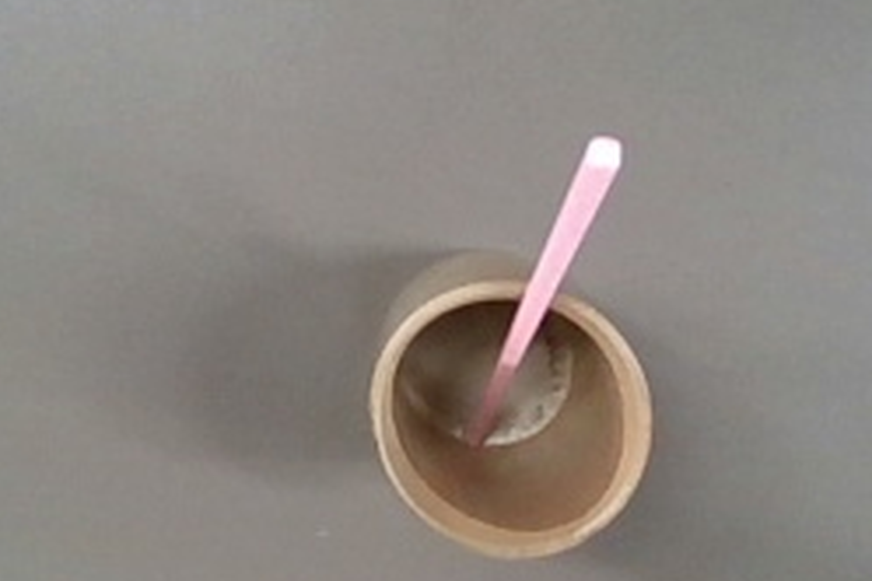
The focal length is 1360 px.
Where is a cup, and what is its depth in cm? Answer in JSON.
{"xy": [555, 474], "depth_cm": 45.2}
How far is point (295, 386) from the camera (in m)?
0.522
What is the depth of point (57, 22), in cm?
50.2
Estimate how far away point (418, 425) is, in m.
0.484
